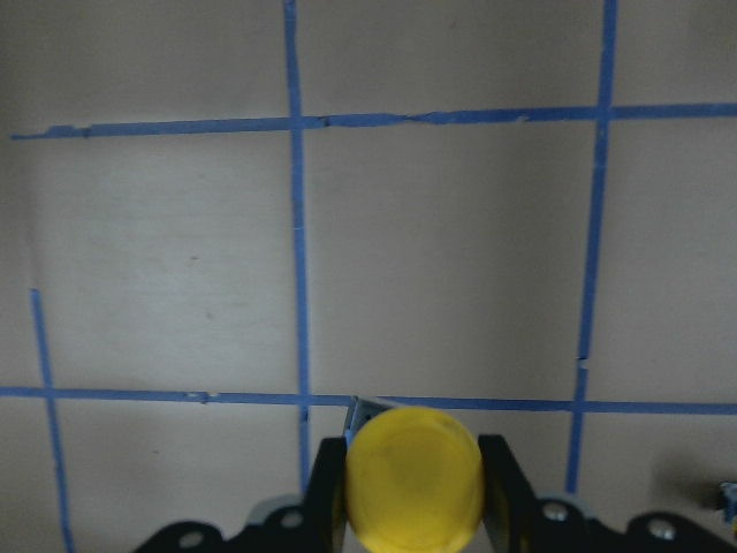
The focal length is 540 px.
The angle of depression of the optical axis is 76 deg.
